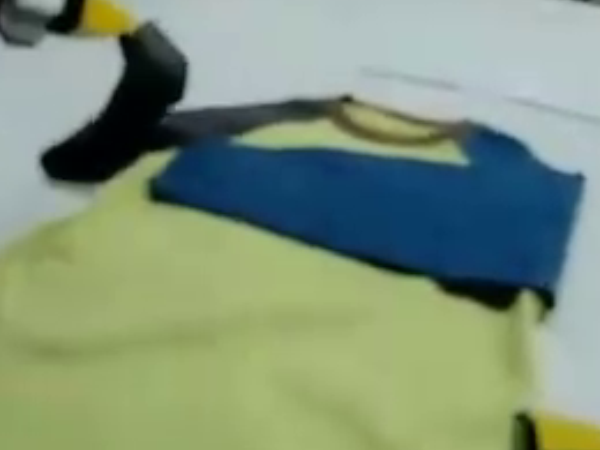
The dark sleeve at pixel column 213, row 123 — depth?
Roughly 44.8 centimeters from the viewpoint.
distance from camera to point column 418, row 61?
Its depth is about 55.7 centimeters.
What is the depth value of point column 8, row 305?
26.7 centimeters from the camera.
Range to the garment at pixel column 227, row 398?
Roughly 21.8 centimeters.
